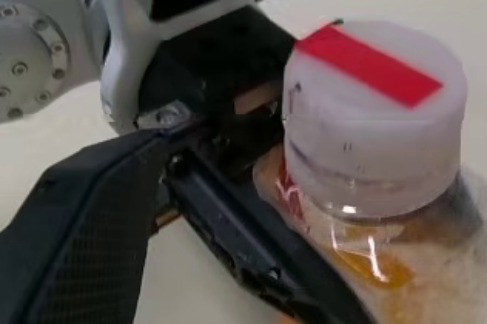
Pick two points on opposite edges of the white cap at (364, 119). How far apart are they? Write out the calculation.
True size ≈ 3.8 cm
Edge pixels: (285, 119), (461, 119)
Size in pixels = 461 − 285 = 176 px
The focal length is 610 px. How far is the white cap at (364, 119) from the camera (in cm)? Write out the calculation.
Depth = focal length × true size / size in pixels = 610 × 3.8 / 176 = 13.2 cm
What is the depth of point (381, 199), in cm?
13.1
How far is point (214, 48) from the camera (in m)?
0.193
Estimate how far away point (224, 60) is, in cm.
18.9
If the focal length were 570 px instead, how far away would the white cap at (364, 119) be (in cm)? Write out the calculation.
Depth = focal length × true size / size in pixels = 570 × 3.8 / 176 = 12.3 cm
